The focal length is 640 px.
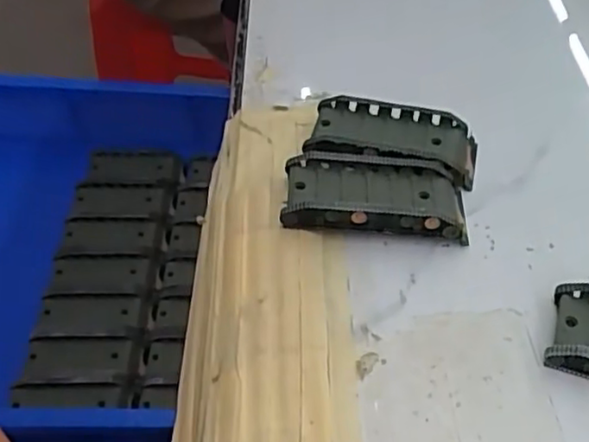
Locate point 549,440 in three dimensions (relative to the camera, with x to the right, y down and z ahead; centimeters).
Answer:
(11.0, 9.5, 26.1)

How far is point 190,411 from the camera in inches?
11.00

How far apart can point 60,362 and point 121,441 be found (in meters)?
0.091

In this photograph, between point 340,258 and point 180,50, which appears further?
point 180,50

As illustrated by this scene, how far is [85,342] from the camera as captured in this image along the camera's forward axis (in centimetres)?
56.2

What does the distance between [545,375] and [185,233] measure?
42.2 cm

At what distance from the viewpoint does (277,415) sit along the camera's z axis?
0.262 m

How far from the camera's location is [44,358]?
1.813 ft

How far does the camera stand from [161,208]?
0.662 metres

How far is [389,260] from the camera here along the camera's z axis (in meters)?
0.330

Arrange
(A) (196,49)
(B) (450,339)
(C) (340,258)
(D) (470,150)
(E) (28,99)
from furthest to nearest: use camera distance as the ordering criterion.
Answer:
(A) (196,49)
(E) (28,99)
(D) (470,150)
(C) (340,258)
(B) (450,339)

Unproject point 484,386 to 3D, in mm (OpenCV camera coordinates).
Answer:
(86, 75, 279)

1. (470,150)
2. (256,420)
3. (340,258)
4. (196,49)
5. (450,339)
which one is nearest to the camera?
(256,420)

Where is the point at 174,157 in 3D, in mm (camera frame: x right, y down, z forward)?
(-124, -65, 705)

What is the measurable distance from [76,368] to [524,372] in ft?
1.254

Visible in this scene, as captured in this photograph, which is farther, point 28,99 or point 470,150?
point 28,99

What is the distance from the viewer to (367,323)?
0.302 meters

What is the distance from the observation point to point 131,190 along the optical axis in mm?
671

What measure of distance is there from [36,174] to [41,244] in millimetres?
86

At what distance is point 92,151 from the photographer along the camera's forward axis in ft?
2.356

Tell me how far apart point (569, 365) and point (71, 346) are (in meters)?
0.424

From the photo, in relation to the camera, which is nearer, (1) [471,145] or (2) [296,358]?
(2) [296,358]

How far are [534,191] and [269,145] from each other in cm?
15.8
